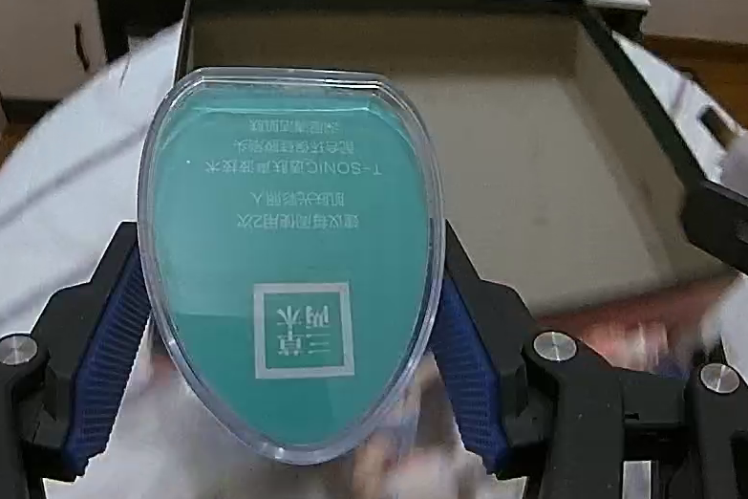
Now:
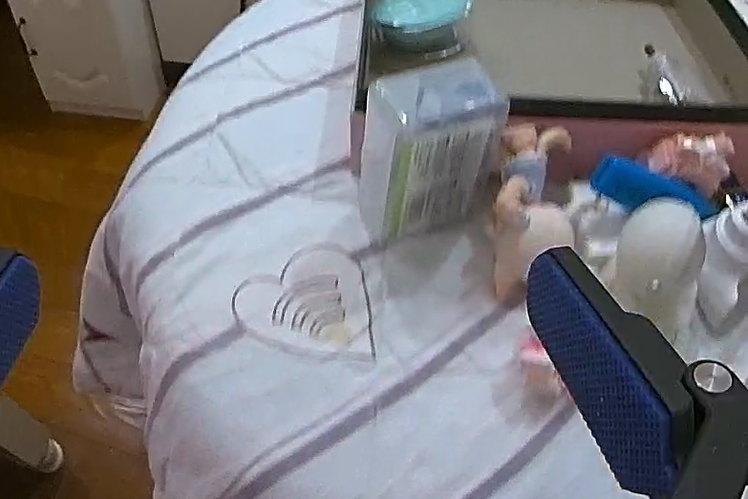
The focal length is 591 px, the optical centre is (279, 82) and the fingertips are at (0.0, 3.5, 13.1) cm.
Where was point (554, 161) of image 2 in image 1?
[429, 407]
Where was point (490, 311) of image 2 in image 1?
out of view
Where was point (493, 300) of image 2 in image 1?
out of view
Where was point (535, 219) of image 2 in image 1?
[405, 492]
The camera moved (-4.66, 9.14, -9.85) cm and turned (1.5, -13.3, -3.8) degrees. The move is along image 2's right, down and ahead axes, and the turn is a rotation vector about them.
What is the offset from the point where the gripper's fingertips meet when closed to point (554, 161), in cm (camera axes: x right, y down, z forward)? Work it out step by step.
In image 1: (429, 407)
Lens distortion: too large to triangulate
Depth by eye: about 29.9 cm
Right of the camera: about 15.2 cm
Down from the camera: about 4.3 cm
Offset = (right, down, depth) - fingertips = (15.2, 4.3, 29.9) - (0.0, 3.5, 13.1) = (15.2, 0.8, 16.8) cm
Between the fingers? no
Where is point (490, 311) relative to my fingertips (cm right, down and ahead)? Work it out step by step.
In image 1: out of view, so can't triangulate
Depth by eye: about 25.1 cm
Right of the camera: about 10.0 cm
Down from the camera: about 10.8 cm
Offset = (right, down, depth) - fingertips = (10.0, 10.8, 25.1) - (0.0, 3.5, 13.1) = (10.0, 7.3, 12.0) cm
Between the fingers? no
